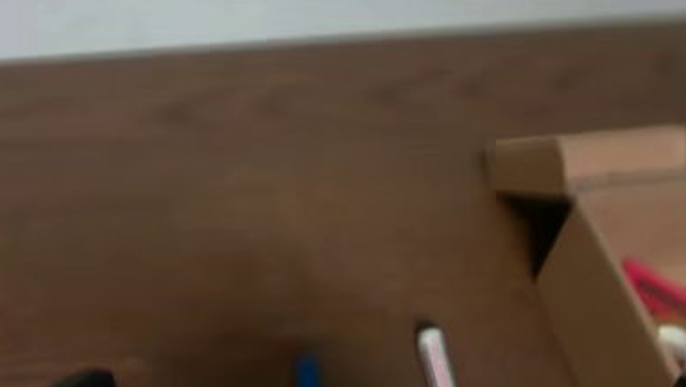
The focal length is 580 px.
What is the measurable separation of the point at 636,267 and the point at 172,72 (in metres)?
0.457

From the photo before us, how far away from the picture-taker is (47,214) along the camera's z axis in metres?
0.470

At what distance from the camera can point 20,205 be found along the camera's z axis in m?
0.475

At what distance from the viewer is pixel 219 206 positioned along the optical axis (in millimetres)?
478

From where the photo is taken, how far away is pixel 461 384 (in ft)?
1.254

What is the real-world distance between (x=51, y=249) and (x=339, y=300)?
218mm

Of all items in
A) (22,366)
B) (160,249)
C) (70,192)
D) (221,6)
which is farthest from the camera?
(221,6)

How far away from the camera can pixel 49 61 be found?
0.594m

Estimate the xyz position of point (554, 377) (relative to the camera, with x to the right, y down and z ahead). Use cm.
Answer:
(14.5, 12.5, 38.6)

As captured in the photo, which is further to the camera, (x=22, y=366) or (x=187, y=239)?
(x=187, y=239)

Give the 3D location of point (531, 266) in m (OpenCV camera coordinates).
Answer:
(0.148, 0.057, 0.446)

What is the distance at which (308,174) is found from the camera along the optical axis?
0.504 metres

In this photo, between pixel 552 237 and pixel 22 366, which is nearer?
pixel 22 366

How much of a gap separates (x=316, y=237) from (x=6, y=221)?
0.238 m

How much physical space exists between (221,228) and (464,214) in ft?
0.647

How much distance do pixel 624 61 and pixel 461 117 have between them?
0.225 meters

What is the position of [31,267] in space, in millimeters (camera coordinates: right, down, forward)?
(-225, 54, 437)

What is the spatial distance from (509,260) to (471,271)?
1.30 inches

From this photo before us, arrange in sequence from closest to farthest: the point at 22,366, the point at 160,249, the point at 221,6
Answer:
the point at 22,366
the point at 160,249
the point at 221,6

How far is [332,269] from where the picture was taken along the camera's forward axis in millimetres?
441

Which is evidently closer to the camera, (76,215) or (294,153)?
(76,215)

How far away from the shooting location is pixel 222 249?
0.451 metres

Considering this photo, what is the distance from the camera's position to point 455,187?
0.499 m
